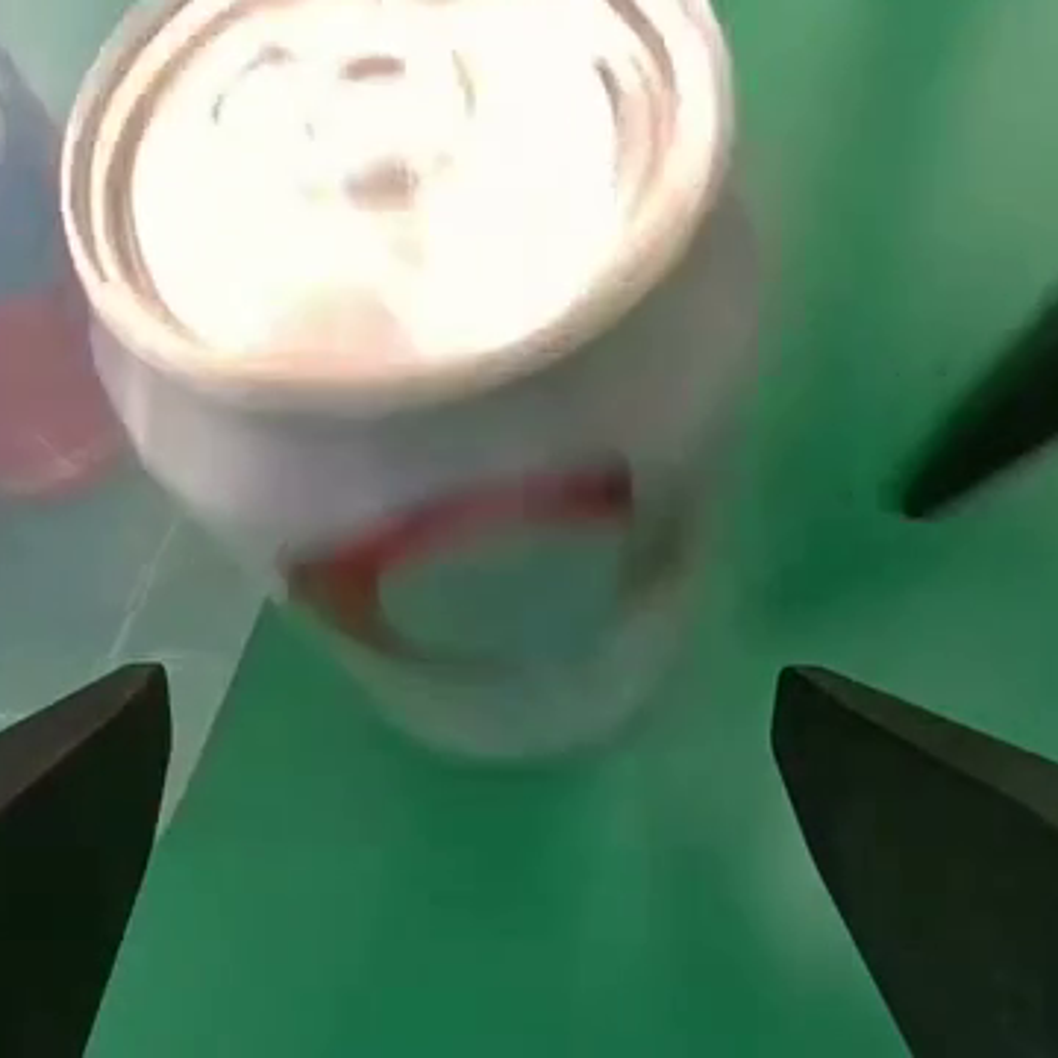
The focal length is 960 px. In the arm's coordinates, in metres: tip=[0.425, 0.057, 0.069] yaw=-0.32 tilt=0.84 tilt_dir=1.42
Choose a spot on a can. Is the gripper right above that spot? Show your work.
Can: at (412, 386)
Where the gripper would land: (518, 814)
Gap right in the image ~ 0.001 m
Gap up in the image ~ 0.009 m
Image right, in the arm's axes = (cos(yaw), sin(yaw)) = (cos(-0.32), sin(-0.32)) = (0.949, -0.315)
Image up, in the arm's axes = (-sin(yaw), cos(yaw)) = (0.315, 0.949)
Move = gap right * image right + gap up * image up = 0.001 * (0.949, -0.315) + 0.009 * (0.315, 0.949) = (0.004, 0.008) m
Goal = tip + move = (0.425, 0.057) + (0.004, 0.008) = (0.429, 0.065) m
Distance to move = sqrt(0.004**2 + 0.008**2) = 0.009 m
Lined up (within 0.02 m)? 0.009 < 0.02, so yes
